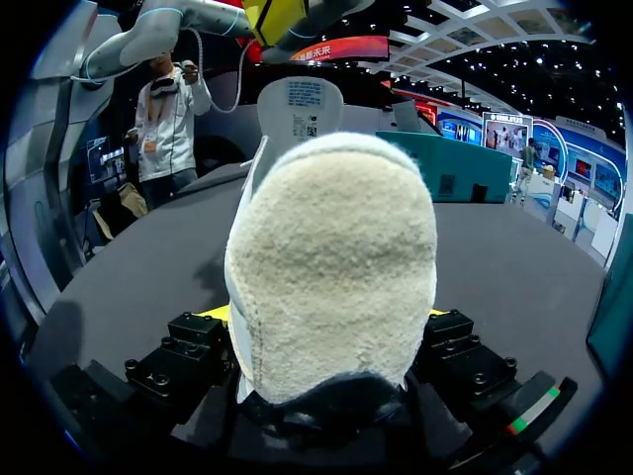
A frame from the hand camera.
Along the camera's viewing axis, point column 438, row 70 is three hundred thirty centimetres out.
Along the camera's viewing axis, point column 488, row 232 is twenty-seven centimetres out.
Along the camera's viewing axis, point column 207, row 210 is thirty-five centimetres out.
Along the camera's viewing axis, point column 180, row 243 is twenty-three centimetres out.
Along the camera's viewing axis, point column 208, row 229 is twenty-eight centimetres out.
